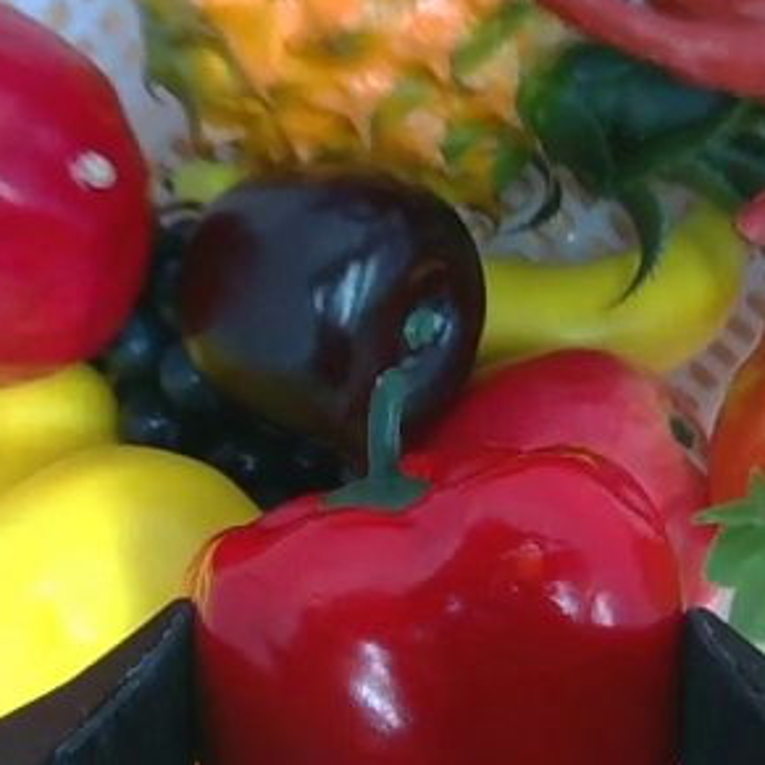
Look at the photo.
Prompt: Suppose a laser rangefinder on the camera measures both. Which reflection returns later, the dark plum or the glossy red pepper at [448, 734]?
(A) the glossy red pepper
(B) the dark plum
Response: B

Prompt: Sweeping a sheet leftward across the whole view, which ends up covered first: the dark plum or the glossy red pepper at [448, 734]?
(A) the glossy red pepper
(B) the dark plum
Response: A

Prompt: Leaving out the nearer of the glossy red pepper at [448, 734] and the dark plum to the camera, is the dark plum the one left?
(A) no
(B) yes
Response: B

